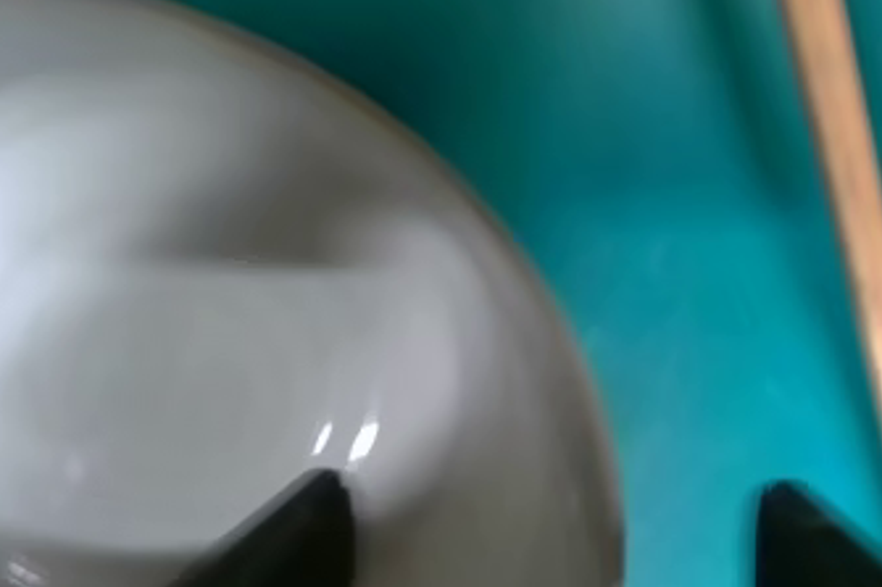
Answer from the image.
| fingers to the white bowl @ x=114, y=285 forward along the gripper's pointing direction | 3.8 cm |
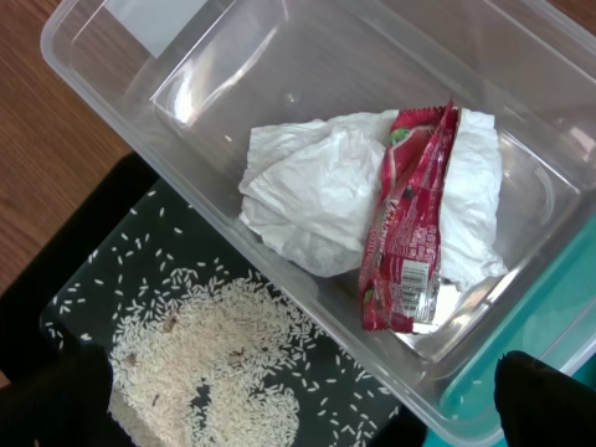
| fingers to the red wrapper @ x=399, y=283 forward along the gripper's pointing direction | 12.8 cm |
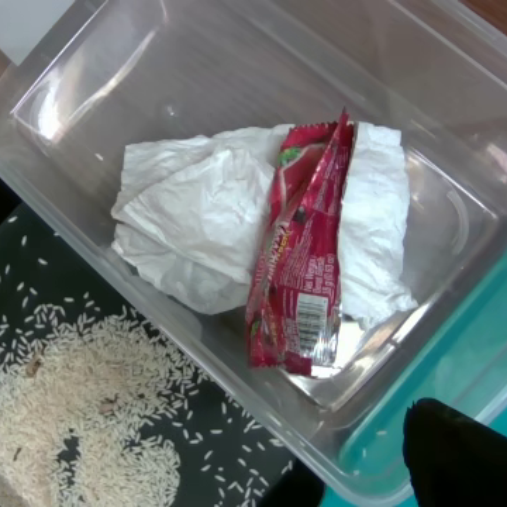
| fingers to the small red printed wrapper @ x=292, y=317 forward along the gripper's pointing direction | 12.9 cm |
